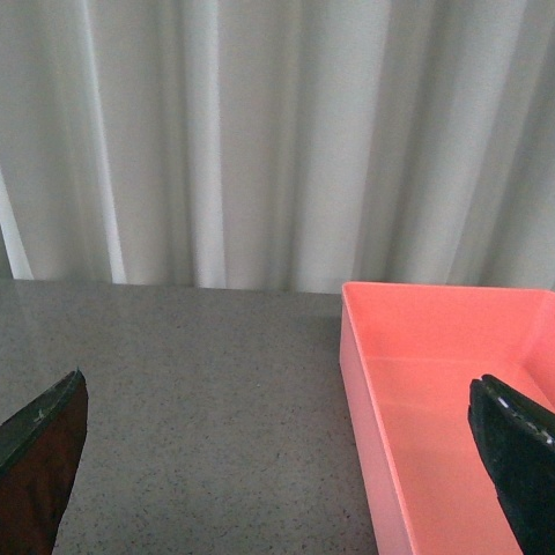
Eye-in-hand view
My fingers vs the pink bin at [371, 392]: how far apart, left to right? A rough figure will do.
Best guess: 10 centimeters right.

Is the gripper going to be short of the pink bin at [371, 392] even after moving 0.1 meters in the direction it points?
Yes

